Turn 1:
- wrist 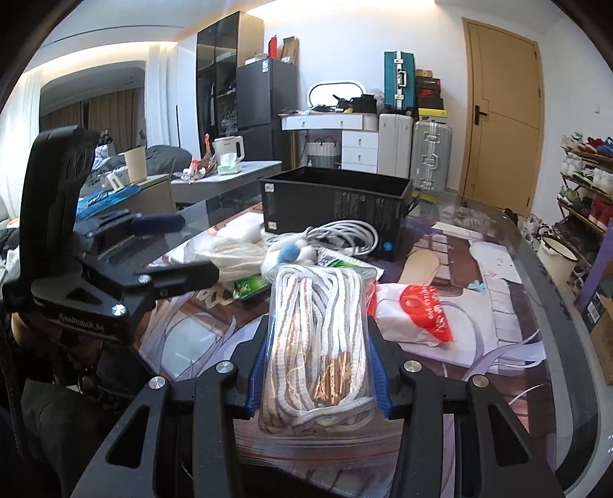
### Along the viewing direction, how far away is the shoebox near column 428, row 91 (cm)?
Its depth is about 150.0 centimeters.

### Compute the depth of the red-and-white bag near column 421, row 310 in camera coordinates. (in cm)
Close to 15.7 centimeters.

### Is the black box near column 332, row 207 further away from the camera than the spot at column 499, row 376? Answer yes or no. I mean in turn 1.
Yes.

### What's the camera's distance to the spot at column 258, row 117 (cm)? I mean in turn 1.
210.4 centimeters, roughly.

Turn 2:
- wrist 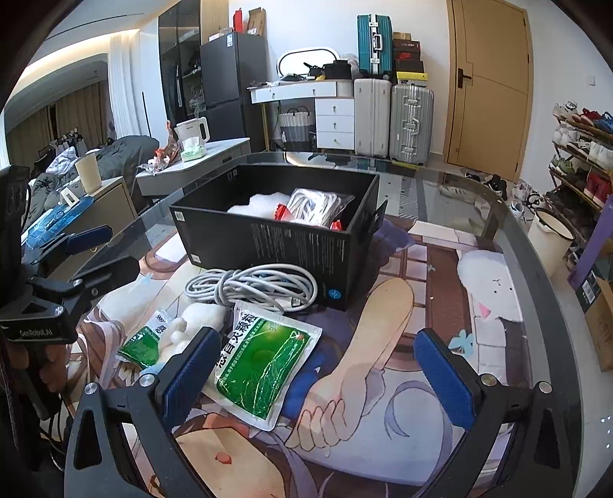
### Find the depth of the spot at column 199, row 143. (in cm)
Roughly 102.6 centimeters from the viewpoint.

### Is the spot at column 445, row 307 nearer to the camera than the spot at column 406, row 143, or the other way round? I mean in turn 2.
It looks like the spot at column 445, row 307 is nearer.

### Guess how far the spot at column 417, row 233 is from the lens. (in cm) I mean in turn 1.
Somewhere near 32.3 centimeters.

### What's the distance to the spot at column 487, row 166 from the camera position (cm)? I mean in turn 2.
Roughly 182.9 centimeters.

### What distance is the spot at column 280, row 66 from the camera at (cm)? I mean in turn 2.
I'd say 178.4 centimeters.

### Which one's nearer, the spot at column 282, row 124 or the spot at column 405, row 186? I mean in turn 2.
I'd say the spot at column 405, row 186.

